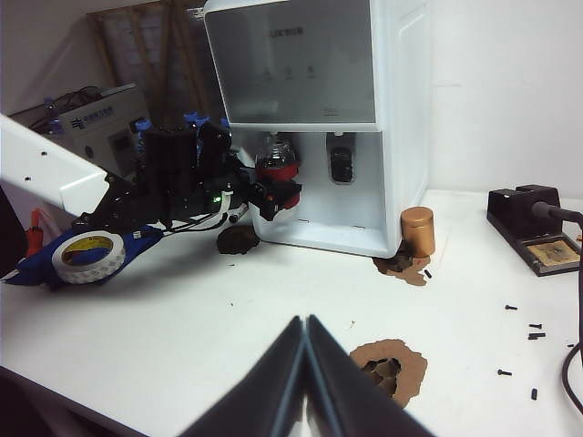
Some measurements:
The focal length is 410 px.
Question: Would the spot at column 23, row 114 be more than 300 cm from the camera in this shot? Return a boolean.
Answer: false

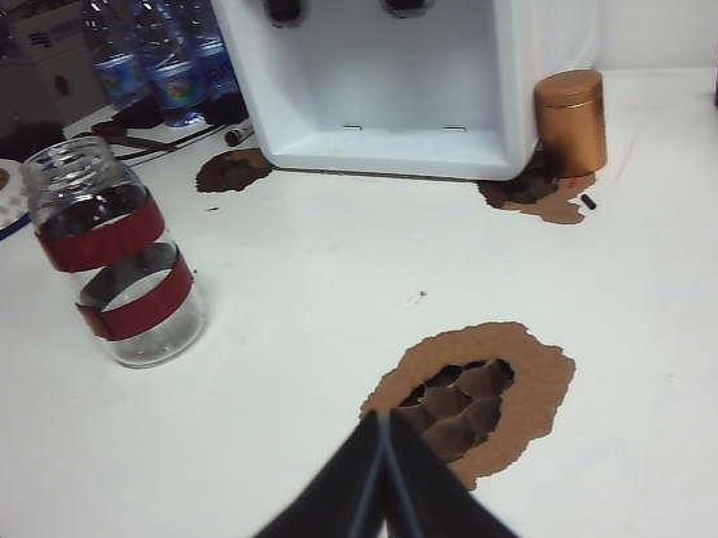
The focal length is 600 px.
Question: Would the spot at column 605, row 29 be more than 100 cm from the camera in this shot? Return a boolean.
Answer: false

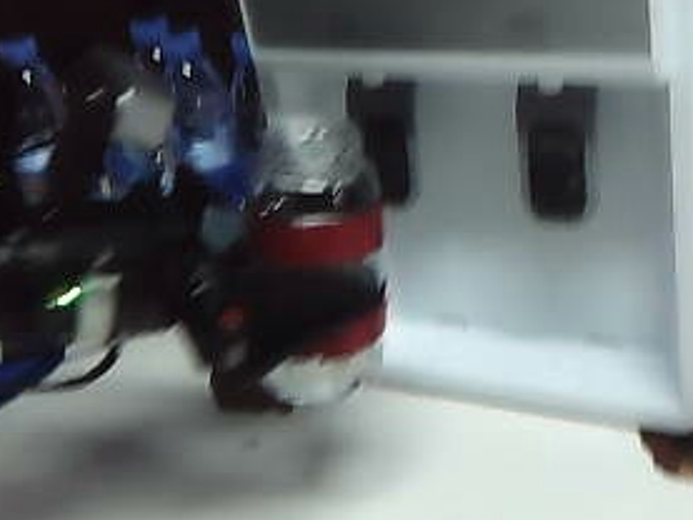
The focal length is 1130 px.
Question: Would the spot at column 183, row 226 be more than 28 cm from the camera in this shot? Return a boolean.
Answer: true

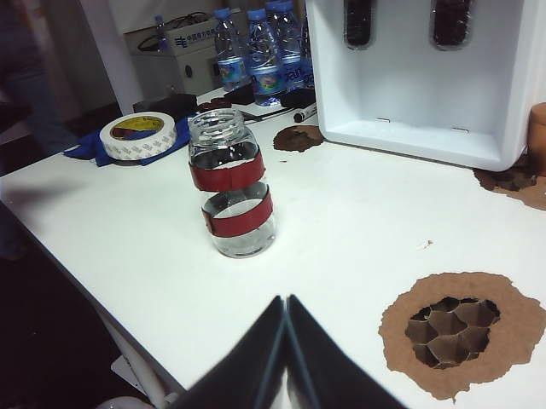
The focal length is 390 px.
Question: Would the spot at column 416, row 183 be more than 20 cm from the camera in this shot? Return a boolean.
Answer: true

